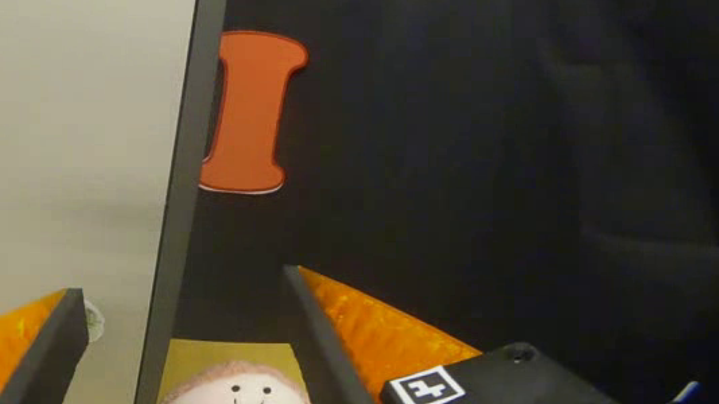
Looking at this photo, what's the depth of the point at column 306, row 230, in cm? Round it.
Roughly 88 cm.
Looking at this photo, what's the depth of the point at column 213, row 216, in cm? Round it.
Roughly 79 cm.
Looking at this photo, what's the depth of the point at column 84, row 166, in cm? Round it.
Roughly 21 cm.
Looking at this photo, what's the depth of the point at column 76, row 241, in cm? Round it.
Roughly 22 cm.
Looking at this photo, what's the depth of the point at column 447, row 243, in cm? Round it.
Roughly 102 cm.
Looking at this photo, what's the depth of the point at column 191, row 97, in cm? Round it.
Roughly 23 cm.
